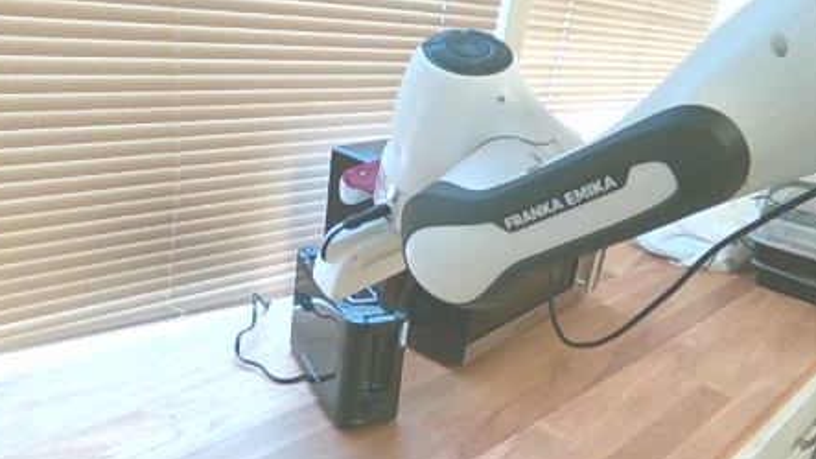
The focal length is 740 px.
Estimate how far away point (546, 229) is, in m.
0.461
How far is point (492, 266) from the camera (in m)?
0.496
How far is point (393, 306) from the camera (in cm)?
80.4
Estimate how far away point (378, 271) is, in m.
0.701
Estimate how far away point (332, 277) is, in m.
0.663
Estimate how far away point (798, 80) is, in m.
0.372
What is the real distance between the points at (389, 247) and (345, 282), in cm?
5.2
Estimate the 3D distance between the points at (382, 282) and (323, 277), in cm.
10.8
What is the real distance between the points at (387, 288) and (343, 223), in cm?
14.8
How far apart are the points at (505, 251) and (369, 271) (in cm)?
23.3
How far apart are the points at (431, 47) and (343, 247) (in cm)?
18.9
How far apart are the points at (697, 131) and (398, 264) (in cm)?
37.7
